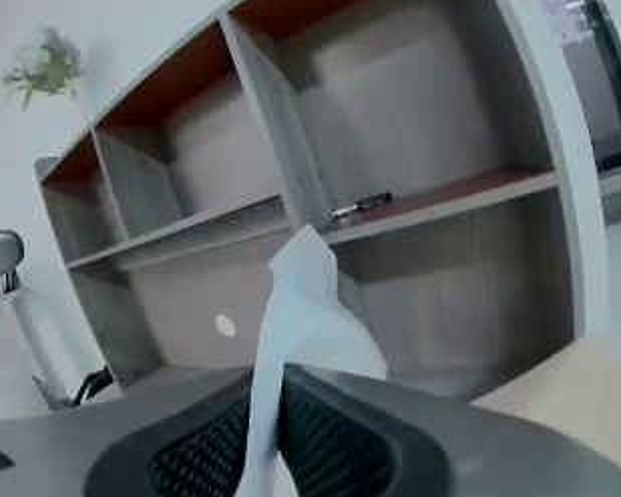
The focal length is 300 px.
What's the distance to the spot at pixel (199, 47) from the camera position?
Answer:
32.3 centimetres.
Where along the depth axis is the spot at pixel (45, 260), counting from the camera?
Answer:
94.8 centimetres.
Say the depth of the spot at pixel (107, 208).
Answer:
65.7 centimetres.
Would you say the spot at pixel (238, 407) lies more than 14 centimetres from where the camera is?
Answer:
Nope.
